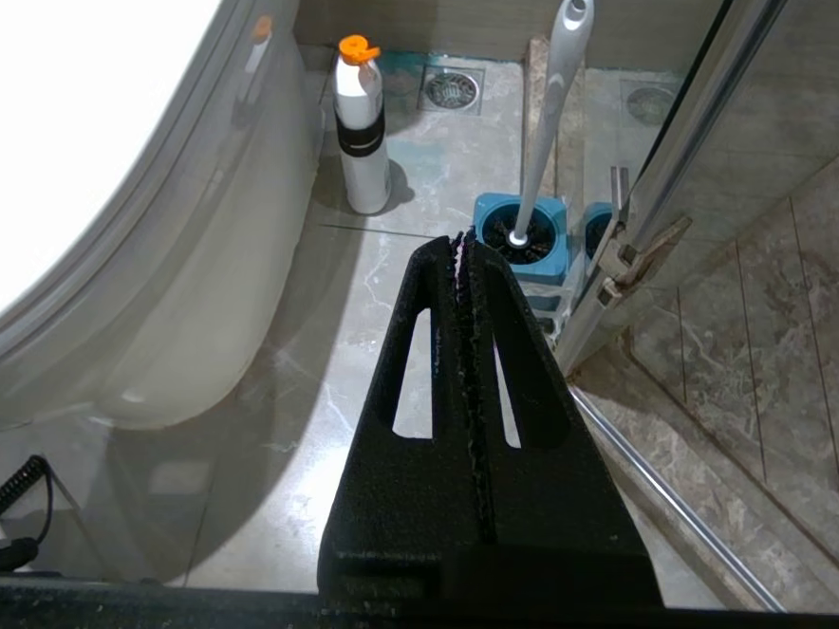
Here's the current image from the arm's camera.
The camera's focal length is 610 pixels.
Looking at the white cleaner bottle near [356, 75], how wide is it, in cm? approximately 5.4 centimetres
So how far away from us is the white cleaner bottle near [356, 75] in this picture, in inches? approximately 25.0 inches
